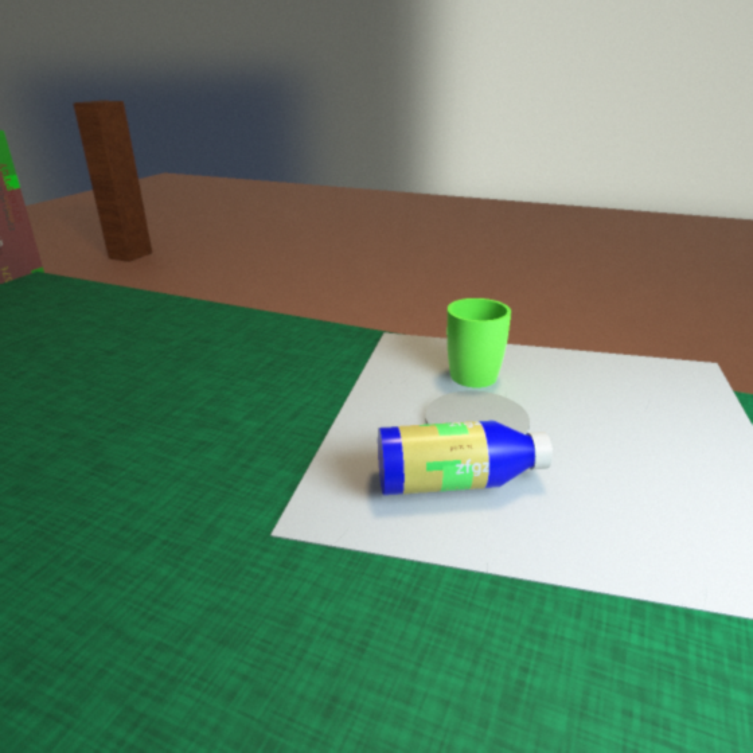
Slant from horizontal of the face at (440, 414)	0°
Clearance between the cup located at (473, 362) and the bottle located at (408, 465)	0.123 m
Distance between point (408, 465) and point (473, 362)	0.196 m
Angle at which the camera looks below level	28°
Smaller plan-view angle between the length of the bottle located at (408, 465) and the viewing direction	85°
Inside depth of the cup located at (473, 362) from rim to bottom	0.075 m
